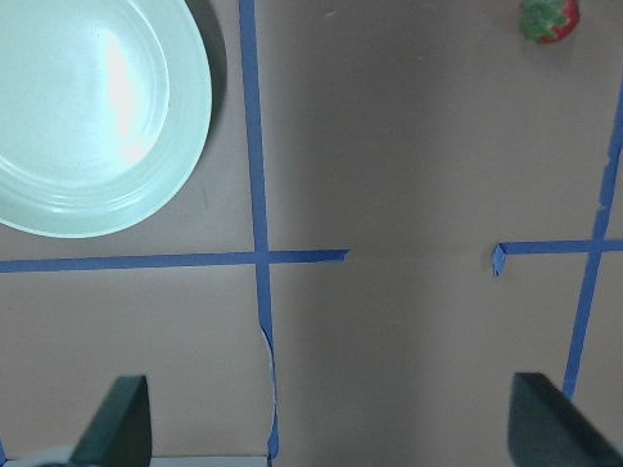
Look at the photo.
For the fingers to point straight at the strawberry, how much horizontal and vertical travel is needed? 132 mm to the right / 125 mm up
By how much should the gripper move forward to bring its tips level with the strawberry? 208 mm
